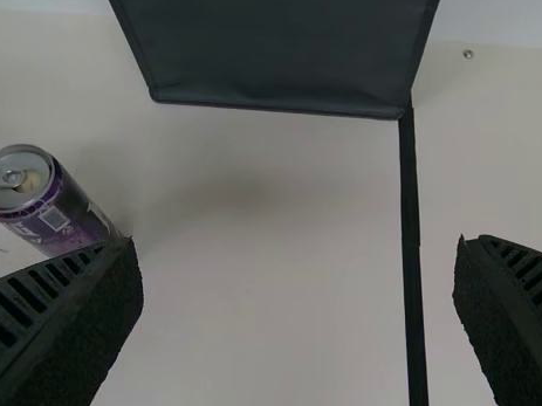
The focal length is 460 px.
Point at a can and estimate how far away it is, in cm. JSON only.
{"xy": [21, 186], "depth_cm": 31.1}
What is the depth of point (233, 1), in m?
0.406
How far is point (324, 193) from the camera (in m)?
0.491
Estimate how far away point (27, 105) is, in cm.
51.5
